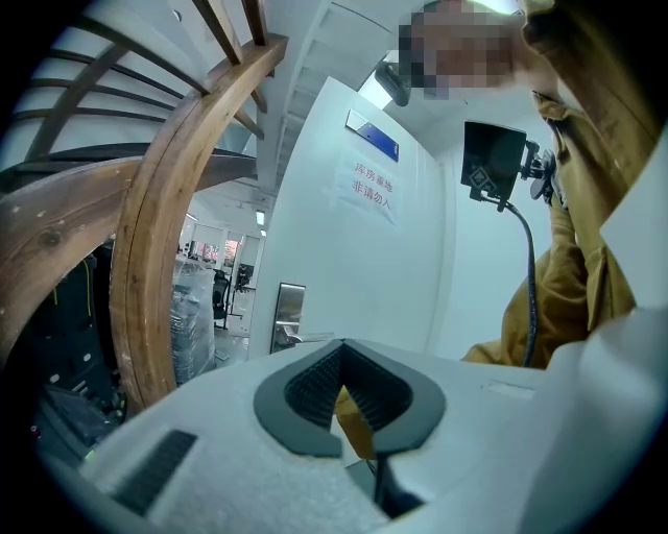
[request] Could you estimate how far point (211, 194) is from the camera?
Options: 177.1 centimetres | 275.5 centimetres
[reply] 275.5 centimetres
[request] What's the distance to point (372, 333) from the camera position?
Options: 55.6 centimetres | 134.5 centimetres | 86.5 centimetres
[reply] 55.6 centimetres
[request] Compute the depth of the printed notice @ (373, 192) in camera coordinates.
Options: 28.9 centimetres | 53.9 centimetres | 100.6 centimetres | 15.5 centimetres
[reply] 53.9 centimetres
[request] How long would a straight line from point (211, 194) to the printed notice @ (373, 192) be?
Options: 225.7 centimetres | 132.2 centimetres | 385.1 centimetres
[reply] 385.1 centimetres
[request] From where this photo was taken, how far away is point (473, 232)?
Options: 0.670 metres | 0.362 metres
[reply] 0.670 metres
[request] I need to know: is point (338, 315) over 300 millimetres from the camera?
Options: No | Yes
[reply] Yes
